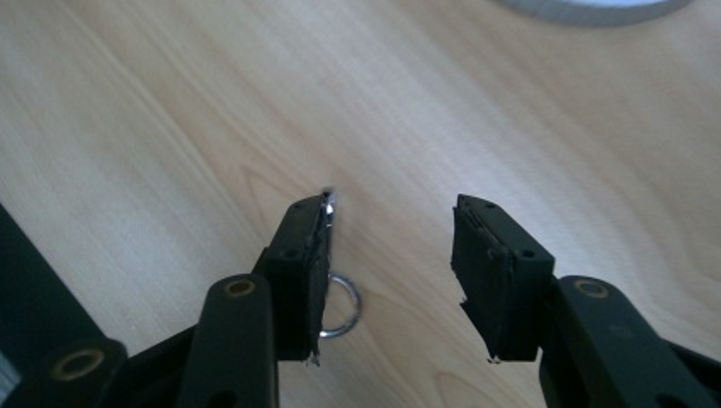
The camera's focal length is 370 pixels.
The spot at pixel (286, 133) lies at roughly 17.8 centimetres from the camera.
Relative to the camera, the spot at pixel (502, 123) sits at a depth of 17.7 centimetres.
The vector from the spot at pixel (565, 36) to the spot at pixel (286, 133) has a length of 14.5 centimetres.
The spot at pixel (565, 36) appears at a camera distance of 18.1 centimetres.
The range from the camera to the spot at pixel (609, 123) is 17.6 centimetres.
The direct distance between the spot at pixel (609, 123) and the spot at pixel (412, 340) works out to 14.0 centimetres.
